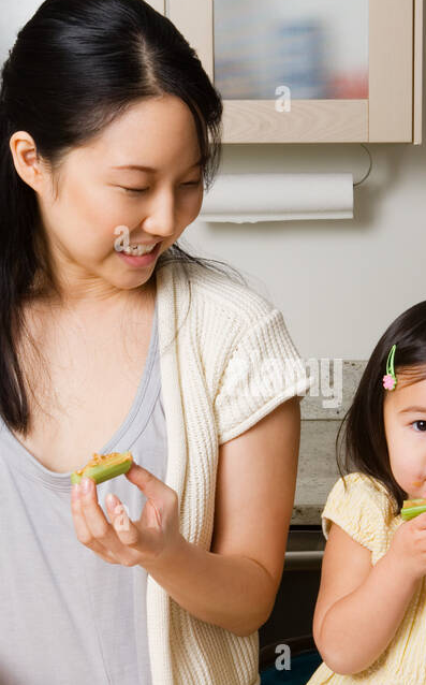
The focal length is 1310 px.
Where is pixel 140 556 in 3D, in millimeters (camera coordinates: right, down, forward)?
(-62, 181, 1107)

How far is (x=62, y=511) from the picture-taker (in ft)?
4.32

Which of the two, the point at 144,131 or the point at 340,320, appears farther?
the point at 340,320

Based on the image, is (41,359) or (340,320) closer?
(41,359)

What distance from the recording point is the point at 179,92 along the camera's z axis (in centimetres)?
126

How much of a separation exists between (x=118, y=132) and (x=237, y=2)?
1.27m

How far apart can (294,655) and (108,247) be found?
947 mm

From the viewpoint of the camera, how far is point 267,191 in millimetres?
2578

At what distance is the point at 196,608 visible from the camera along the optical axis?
1.25 meters

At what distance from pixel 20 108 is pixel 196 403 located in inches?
13.3

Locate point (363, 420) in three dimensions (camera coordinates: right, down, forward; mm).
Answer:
(172, 89, 1493)

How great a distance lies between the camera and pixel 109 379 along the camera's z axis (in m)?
1.36

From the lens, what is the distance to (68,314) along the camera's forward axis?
54.9 inches

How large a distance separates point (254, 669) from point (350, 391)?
142 centimetres

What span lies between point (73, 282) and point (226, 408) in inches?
8.5

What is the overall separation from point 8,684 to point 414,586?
16.8 inches

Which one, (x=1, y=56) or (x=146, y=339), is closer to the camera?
(x=146, y=339)

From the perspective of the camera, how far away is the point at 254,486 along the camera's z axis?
134 centimetres

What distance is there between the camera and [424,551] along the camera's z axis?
4.24ft

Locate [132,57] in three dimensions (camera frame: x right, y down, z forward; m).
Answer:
(-0.07, -0.26, 1.25)

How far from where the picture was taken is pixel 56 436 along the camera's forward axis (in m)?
1.34
